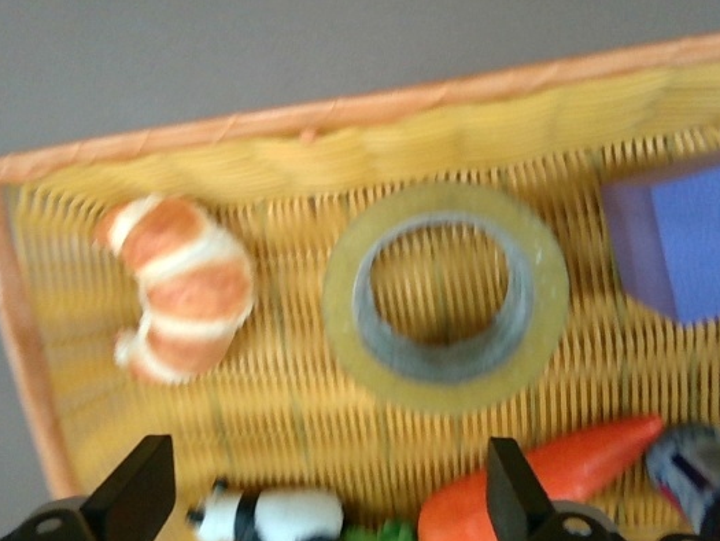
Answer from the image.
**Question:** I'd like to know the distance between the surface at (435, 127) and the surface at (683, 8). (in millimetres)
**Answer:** 145 millimeters

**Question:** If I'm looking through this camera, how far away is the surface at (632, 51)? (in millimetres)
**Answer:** 192 millimeters

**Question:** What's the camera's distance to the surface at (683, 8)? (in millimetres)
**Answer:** 259 millimeters

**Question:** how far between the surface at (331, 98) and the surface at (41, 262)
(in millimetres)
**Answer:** 176 millimeters

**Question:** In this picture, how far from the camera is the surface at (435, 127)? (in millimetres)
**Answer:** 236 millimeters

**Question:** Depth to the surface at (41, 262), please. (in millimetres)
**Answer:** 279 millimeters

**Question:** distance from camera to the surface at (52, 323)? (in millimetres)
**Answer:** 281 millimeters

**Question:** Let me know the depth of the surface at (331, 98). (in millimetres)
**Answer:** 284 millimeters

